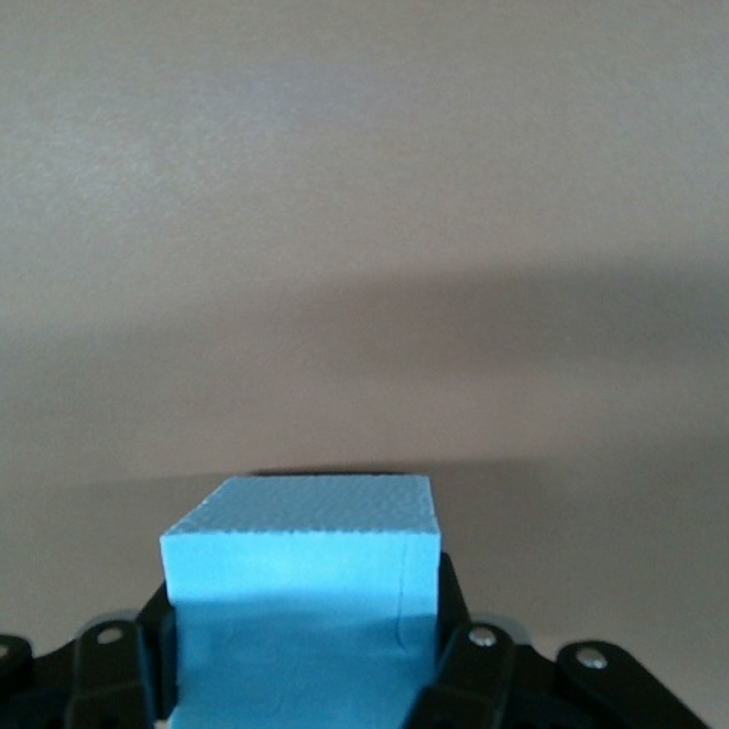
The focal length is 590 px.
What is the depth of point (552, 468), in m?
0.178
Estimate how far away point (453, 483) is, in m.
0.181
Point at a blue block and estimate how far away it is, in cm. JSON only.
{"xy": [302, 576], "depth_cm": 12.3}
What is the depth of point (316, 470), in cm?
18.2
